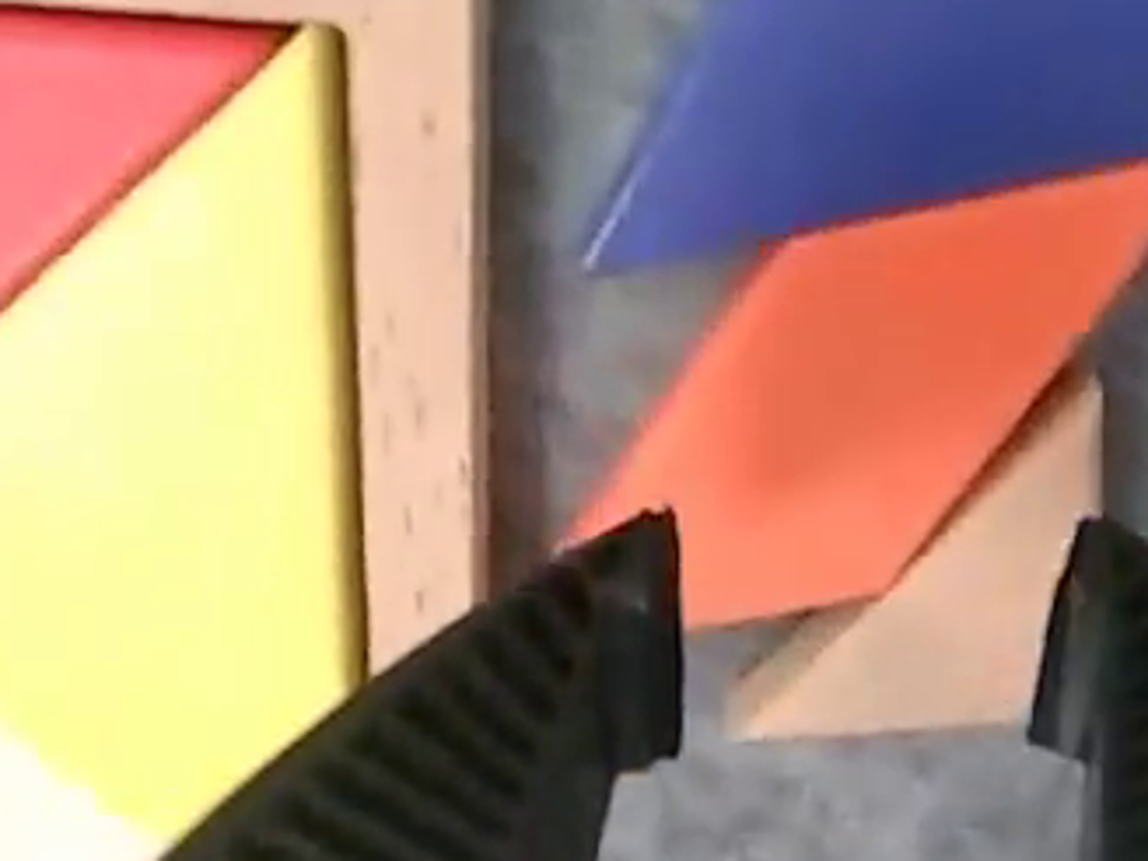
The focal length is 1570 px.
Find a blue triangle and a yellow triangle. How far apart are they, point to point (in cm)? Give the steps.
Blue triangle: at (964, 5), depth ≈ 11.4 cm
Yellow triangle: at (103, 523), depth ≈ 13.4 cm
Offset in the image plane ≈ 8.1 cm
Depth offset = 13.4 - 11.4 = 2.0 cm
Distance = √(offset in the image plane² + depth offset²) = √(8.1² + 2.0²) = 8.3 cm
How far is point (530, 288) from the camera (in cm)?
13.3
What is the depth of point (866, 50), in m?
0.115
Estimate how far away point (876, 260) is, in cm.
12.4
